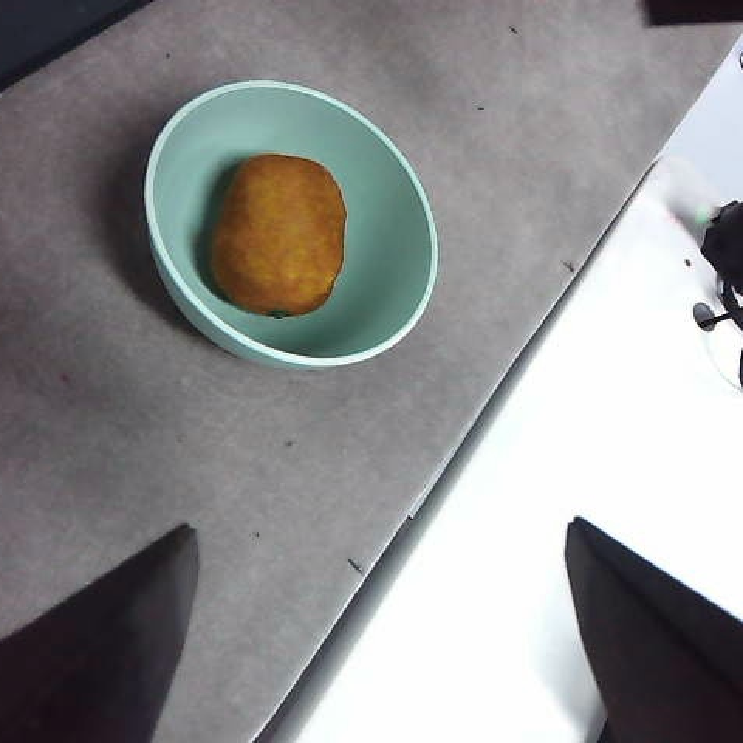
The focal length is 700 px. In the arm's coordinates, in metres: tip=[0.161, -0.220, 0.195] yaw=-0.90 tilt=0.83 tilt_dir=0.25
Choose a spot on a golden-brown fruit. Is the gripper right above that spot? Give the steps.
Golden-brown fruit: pixel (277, 239)
Spot straight below the gripper: (205, 603)
Error right in the image ≈ 0.006 m
Error up in the image ≈ 0.134 m
Image right, in the arm's axes = (cos(yaw), sin(yaw)) = (cos(-0.90), sin(-0.90)) = (0.622, -0.783)
Image up, in the arm's axes = (-sin(yaw), cos(yaw)) = (0.783, 0.622)
Move = error right × image right + error up × image up = 0.006 × (0.622, -0.783) + 0.134 × (0.783, 0.622) = (0.109, 0.079) m
New position = tip + move = (0.161, -0.220) + (0.109, 0.079) = (0.270, -0.141) m
Distance to move = √(0.109² + 0.079²) = 0.135 m
Lined up (within 0.02 m)? 0.135 ≥ 0.02, so no
